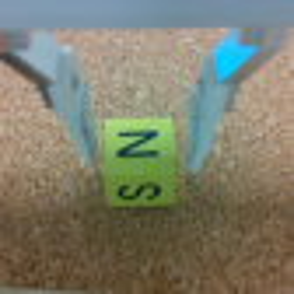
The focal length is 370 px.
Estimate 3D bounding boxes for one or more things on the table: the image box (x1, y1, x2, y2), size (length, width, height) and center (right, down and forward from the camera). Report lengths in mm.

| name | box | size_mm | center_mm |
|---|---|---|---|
| green letter cube | [102, 119, 175, 206] | [41, 39, 35] | [-7, 8, 193] |

